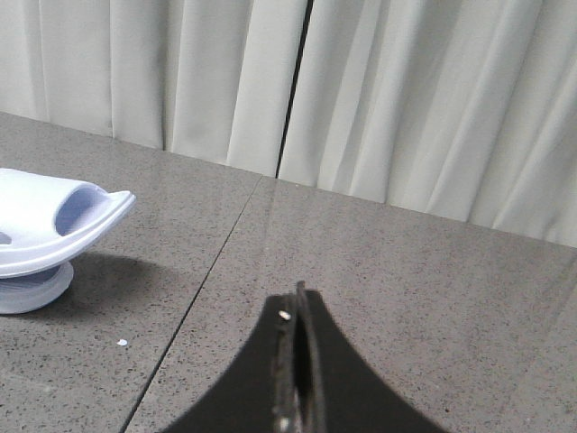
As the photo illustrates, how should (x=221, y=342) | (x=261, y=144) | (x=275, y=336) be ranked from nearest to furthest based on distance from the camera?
(x=275, y=336) → (x=221, y=342) → (x=261, y=144)

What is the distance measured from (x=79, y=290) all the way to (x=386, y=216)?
457 mm

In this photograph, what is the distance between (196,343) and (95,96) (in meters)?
0.53

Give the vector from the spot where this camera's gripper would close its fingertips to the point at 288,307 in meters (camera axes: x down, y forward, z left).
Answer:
(-0.008, -0.013, 0.002)

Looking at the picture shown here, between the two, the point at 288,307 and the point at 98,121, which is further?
the point at 98,121

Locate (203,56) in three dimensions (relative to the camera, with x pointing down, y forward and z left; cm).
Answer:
(-23.3, 69.5, 12.8)

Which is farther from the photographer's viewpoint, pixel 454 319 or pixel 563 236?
pixel 563 236

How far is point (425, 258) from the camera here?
0.60 metres

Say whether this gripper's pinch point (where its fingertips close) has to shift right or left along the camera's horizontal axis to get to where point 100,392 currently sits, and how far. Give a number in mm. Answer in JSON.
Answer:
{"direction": "left", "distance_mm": 136}

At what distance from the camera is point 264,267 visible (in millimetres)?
507

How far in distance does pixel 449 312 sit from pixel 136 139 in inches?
22.21

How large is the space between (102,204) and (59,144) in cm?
38.8

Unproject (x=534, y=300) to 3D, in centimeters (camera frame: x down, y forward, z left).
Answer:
(11.8, 56.0, -31.1)

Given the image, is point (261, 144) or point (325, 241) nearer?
point (325, 241)

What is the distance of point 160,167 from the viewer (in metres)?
0.70

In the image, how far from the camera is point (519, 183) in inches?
27.95

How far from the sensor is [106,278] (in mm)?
436

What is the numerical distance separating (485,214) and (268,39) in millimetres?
454

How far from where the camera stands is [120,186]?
619 millimetres

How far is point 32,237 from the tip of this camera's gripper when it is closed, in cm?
29.6

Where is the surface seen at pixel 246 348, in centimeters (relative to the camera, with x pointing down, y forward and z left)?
(2.7, 8.6, 0.8)

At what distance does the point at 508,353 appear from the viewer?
454 millimetres

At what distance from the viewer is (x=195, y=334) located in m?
0.39

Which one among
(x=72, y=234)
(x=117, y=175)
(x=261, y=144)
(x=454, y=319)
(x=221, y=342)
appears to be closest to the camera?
(x=72, y=234)

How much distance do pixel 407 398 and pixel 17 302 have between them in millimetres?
331

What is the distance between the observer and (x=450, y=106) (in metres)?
0.68

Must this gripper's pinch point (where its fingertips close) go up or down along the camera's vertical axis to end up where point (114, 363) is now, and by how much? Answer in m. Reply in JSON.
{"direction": "down", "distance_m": 0.090}
